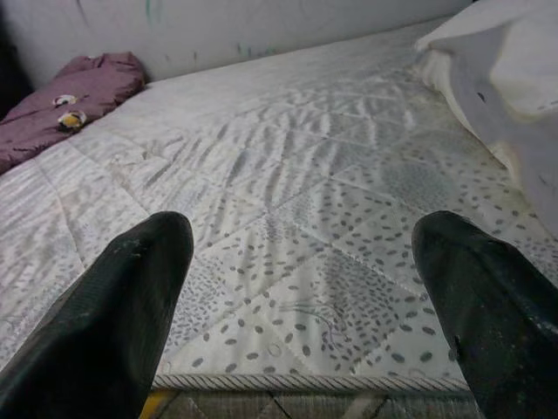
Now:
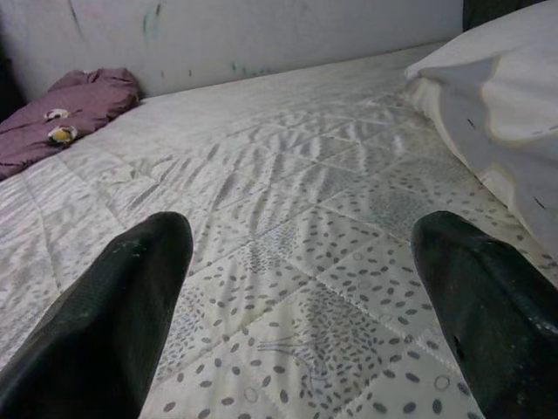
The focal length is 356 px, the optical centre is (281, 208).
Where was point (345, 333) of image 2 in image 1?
[363, 293]
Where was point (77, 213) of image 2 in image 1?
[93, 193]
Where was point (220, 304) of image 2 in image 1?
[239, 271]
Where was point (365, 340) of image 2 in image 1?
[382, 299]
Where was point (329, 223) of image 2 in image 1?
[342, 194]
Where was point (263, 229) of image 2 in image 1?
[278, 201]
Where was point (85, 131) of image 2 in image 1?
[93, 116]
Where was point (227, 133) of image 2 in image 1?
[235, 114]
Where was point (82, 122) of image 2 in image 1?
[90, 107]
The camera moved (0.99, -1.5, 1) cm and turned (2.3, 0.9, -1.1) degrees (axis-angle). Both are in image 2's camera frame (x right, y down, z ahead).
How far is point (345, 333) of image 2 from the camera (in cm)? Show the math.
Match in image 1: (363, 293)
Lens distortion: small
Corrected for the turn = (363, 293) rotated by (-2.3, -0.9, 1.1) degrees = (356, 309)
Disparity in y = 309 − 333 = -24 px
Pixels from centre = 309 − 208 = 101 px
Depth = (focal length × move down − pixels from centre × move ahead) / disparity = (356 × (-1.5) − 101 × 1) / (-24) = (-534 − 101) / (-24) = -635 / (-24) = 26.5 cm
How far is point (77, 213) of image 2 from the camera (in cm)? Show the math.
Match in image 1: (93, 193)
Lens distortion: small
Corrected for the turn = (93, 193) rotated by (-2.3, -0.9, 1.1) degrees = (86, 204)
Disparity in x = 86 − 77 = 9 px, too small to triangulate
Depth by eye ≈ 57.8 cm
